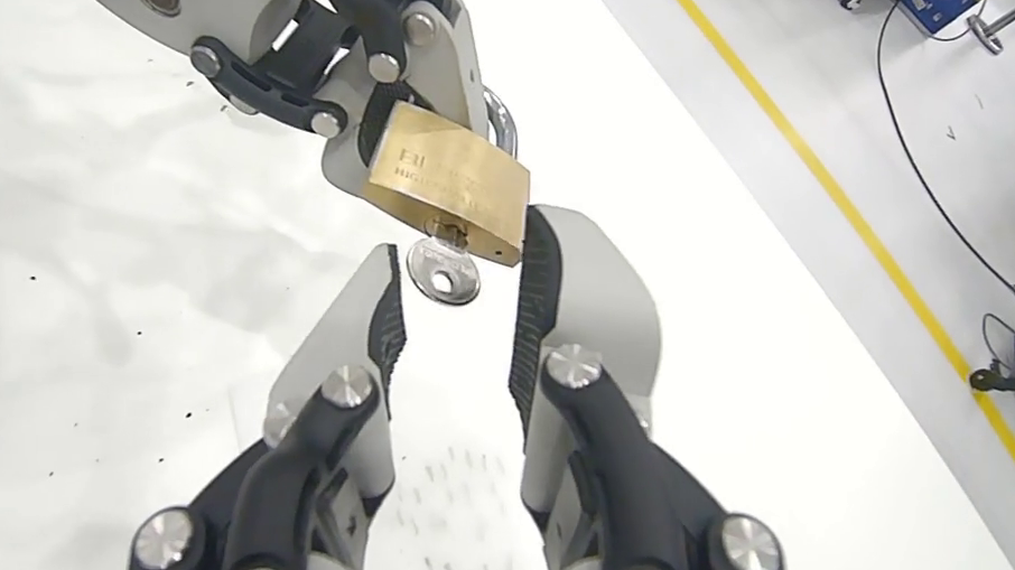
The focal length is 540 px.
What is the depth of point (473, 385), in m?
0.29
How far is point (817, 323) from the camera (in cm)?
40.8
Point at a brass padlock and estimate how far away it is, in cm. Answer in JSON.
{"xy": [437, 177], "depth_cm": 14.4}
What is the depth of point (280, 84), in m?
0.14
